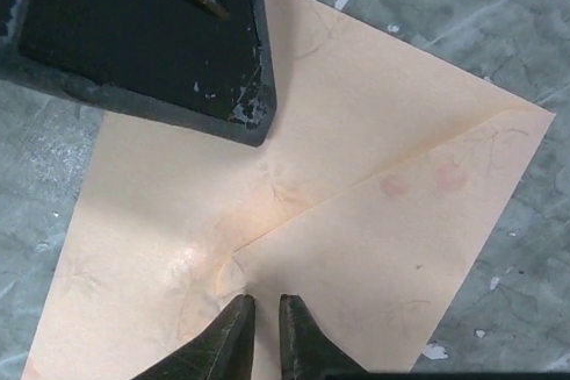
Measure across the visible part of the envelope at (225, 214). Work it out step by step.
Physical size ≈ 11.3 cm
Edges: (97, 140), (429, 334)
Apparent size = sqrt((429 - 97)^2 + (334 - 140)^2) = 385 px
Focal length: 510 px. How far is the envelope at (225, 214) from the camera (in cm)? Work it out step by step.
Distance = focal length * physical size / apparent size = 510 * 11.3 / 385 = 15.0 cm
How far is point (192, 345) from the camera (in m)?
0.103
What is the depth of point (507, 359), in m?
0.161
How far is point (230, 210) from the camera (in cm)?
14.4
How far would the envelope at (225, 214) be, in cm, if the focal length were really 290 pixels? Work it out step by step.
Distance = focal length * physical size / apparent size = 290 * 11.3 / 385 = 8.5 cm
